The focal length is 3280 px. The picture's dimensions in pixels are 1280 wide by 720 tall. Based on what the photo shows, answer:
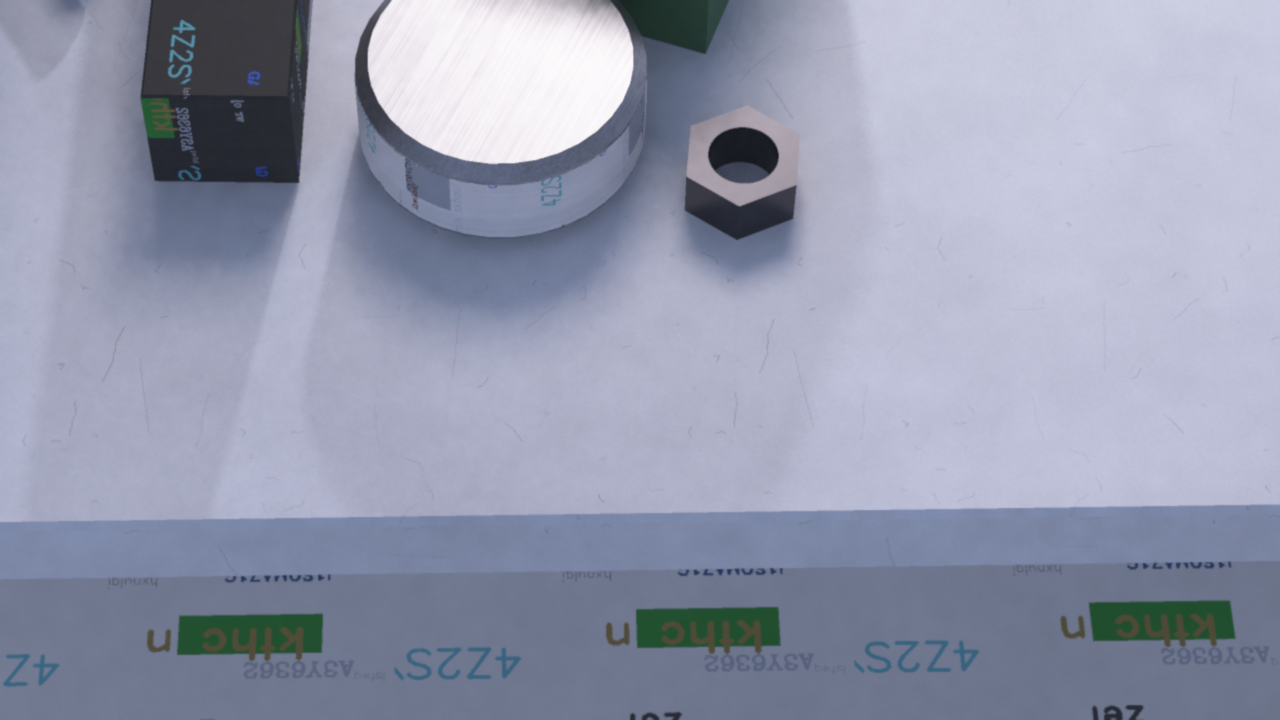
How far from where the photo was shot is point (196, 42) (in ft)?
3.094

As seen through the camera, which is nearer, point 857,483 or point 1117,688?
point 857,483

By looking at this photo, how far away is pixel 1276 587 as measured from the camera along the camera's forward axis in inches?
74.72

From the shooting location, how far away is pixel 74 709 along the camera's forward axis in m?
1.840

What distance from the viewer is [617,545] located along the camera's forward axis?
0.917 m

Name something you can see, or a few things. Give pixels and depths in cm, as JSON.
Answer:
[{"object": "can", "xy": [501, 110], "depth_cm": 93.9}]

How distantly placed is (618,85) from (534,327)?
74 mm

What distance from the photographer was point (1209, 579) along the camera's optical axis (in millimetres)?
1900

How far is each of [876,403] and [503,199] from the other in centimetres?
12.1

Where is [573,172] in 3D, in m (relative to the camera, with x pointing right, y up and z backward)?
(-0.019, 0.053, -0.935)

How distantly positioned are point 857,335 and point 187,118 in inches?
7.95

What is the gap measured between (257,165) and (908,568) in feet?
3.264

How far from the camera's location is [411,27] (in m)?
0.955

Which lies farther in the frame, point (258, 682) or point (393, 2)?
point (258, 682)

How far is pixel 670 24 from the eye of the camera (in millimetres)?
990

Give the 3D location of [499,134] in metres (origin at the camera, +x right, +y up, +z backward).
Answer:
(-0.040, 0.064, -0.934)

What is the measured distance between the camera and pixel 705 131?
95.9 cm
